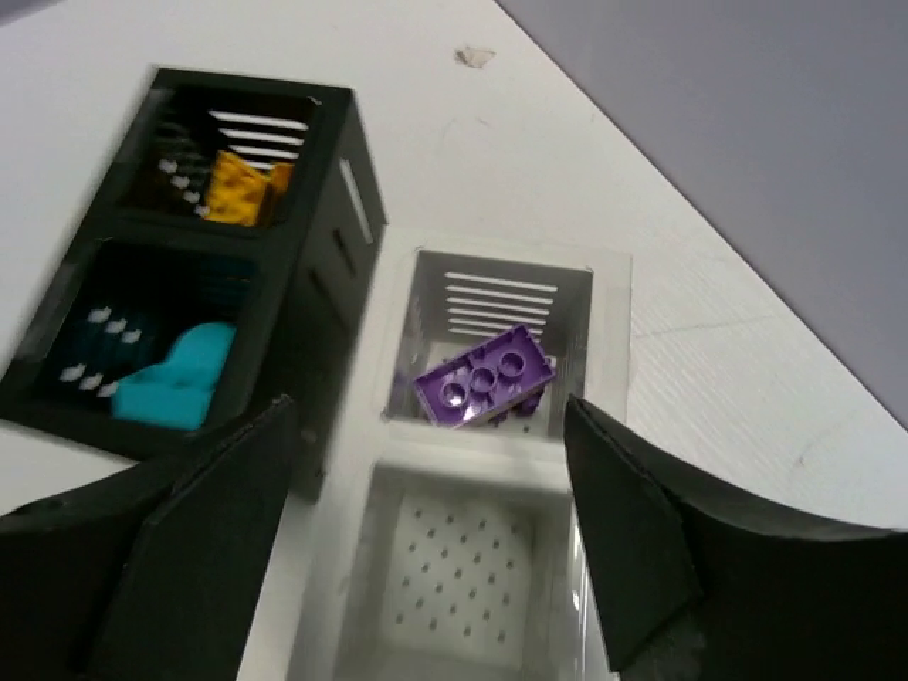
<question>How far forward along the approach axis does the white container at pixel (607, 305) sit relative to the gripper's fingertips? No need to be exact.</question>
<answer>7 centimeters ahead.</answer>
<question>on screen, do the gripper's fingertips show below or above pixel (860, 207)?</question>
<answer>In the frame, the gripper's fingertips are below pixel (860, 207).</answer>
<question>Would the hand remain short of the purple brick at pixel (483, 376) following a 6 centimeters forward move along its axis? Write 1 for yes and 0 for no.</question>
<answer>1</answer>
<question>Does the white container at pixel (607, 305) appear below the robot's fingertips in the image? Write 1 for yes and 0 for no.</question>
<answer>0.</answer>
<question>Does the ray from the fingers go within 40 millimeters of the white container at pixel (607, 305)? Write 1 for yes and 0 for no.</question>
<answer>0</answer>
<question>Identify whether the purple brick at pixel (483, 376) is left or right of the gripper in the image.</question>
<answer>Going by the photo, right.</answer>
